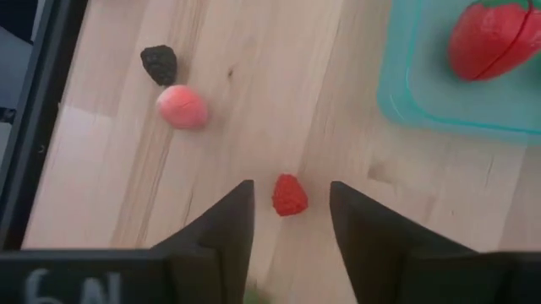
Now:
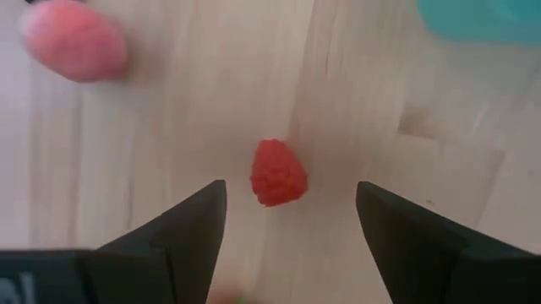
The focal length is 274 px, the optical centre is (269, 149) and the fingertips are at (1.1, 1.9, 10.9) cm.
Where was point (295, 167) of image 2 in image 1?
[301, 192]
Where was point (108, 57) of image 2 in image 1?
[199, 117]
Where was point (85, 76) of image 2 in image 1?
[184, 126]
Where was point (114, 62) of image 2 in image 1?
[201, 120]
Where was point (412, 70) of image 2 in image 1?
[377, 139]
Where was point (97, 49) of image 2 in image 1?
[195, 113]
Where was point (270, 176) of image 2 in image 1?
[284, 196]
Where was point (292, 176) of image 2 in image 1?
[298, 197]
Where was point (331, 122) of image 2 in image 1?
[326, 166]
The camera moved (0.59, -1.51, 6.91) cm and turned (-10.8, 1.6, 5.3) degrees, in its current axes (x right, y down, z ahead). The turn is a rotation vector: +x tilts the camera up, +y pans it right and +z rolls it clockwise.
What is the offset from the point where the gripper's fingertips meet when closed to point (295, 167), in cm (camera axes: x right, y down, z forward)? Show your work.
Match in image 1: (301, 192)
Lens distortion: small
With the camera's turn undone = (301, 192) rotated by (10.8, -1.6, -5.3) degrees = (294, 137)
Disparity in y = 137 − 167 = -30 px
Pixels from centre = 137 − 149 = -12 px
Depth = (focal length × move down − pixels from centre × move ahead) ÷ disparity = (274 × (-1.51) − (-12) × 6.91) ÷ (-30) = (-413.74 − (-82.92)) ÷ (-30) = -330.82 ÷ (-30) = 11.0 cm
Right of the camera = (x − centre x) × depth ÷ focal length = (295 − 269) × 11.0 ÷ 274 = 1.0 cm
Down from the camera = (y − centre y) × depth ÷ focal length = (167 − 149) × 11.0 ÷ 274 = 0.7 cm
Offset = (right, down, depth) − fingertips = (1.0, 0.7, 11.0) − (1.1, 1.9, 10.9) = (-0.1, -1.2, 0.1) cm
Between the fingers? maybe
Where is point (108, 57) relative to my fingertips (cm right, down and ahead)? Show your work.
Match in image 1: (199, 117)
Lens distortion: small
With the camera's turn undone = (199, 117) rotated by (10.8, -1.6, -5.3) degrees = (183, 70)
Disparity in x = 183 − 108 = 75 px
Pixels from centre = 183 − 269 = -86 px
Depth = (focal length × move right − pixels from centre × move ahead) ÷ disparity = (274 × 0.59 − (-86) × 6.91) ÷ 75 = (161.66 − (-594.26)) ÷ 75 = 755.92 ÷ 75 = 10.1 cm
Right of the camera = (x − centre x) × depth ÷ focal length = (108 − 269) × 10.1 ÷ 274 = -5.9 cm
Down from the camera = (y − centre y) × depth ÷ focal length = (57 − 149) × 10.1 ÷ 274 = -3.4 cm
Offset = (right, down, depth) − fingertips = (-5.9, -3.4, 10.1) − (1.1, 1.9, 10.9) = (-7.0, -5.3, -0.8) cm
Between the fingers? no
